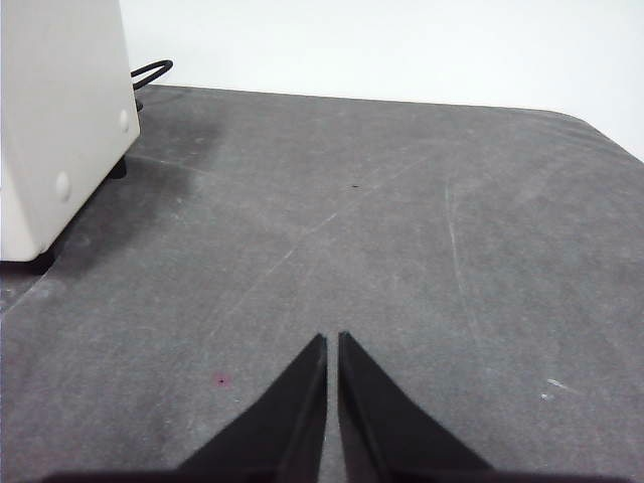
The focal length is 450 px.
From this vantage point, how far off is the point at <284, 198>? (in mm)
Roughly 417mm
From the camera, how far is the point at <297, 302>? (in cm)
Roughly 30.2cm
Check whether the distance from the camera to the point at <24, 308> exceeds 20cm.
Yep
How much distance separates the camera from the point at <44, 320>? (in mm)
Roughly 270mm
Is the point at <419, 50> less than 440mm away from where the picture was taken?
Nope
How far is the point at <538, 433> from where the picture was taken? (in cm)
Roughly 23.6cm
